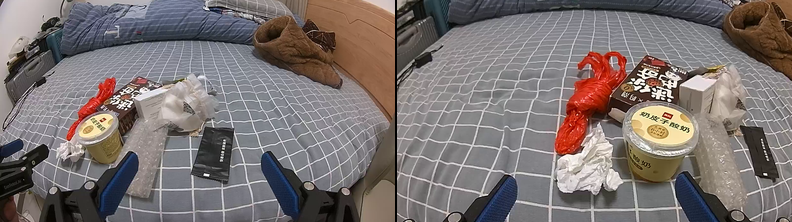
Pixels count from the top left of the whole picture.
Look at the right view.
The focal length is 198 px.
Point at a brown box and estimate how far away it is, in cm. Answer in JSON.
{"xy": [646, 86], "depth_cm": 29.3}
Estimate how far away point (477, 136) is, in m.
0.27
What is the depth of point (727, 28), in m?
0.64
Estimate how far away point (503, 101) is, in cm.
32.7
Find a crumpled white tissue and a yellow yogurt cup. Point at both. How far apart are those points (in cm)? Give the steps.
Crumpled white tissue: pixel (587, 164), depth ~ 21.5 cm
Yellow yogurt cup: pixel (659, 144), depth ~ 18.2 cm
Offset in the image plane ~ 7.6 cm
Depth offset = 21.5 - 18.2 = 3.3 cm
Distance = sqrt(offset in the image plane**2 + depth offset**2) = sqrt(7.6**2 + 3.3**2) = 8.3 cm
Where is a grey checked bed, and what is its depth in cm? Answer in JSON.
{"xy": [469, 111], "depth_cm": 30.2}
